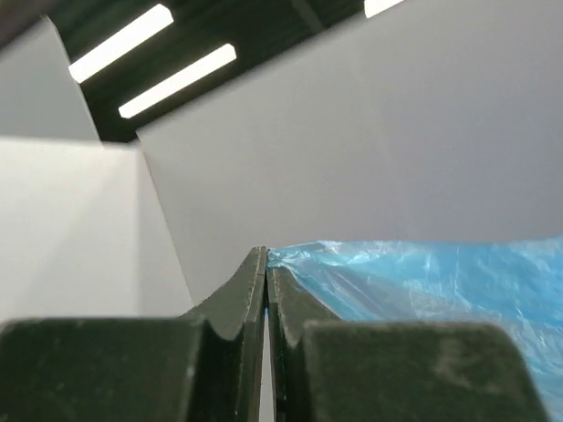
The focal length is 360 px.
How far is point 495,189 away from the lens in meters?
0.469

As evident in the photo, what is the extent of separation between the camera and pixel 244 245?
617 millimetres

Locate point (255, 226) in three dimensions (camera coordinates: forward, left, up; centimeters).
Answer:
(60.5, 4.3, -2.6)

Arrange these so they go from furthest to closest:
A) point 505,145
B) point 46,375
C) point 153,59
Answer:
point 153,59
point 505,145
point 46,375

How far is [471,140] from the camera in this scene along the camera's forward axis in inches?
18.75

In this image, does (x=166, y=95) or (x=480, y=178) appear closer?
(x=480, y=178)

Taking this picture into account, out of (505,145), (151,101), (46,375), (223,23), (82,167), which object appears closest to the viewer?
(46,375)

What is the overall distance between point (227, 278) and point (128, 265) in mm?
169

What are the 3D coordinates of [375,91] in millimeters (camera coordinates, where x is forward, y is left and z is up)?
(521, -136, 173)

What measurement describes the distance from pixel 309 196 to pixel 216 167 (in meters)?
0.180

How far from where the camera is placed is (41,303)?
1.499ft

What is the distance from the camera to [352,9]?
235.7 centimetres

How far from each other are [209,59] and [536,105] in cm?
260.5

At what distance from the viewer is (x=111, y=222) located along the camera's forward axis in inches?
23.18

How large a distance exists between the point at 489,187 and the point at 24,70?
997 mm

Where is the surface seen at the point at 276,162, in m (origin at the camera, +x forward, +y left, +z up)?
(0.585, 0.008, 0.079)

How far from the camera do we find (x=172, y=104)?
2807mm

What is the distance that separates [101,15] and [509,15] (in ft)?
9.047

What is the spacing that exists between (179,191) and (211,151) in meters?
0.102

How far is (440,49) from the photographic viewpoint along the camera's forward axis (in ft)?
1.589

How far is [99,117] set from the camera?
2962 millimetres

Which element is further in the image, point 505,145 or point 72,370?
point 505,145

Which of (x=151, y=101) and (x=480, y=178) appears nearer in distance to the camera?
(x=480, y=178)
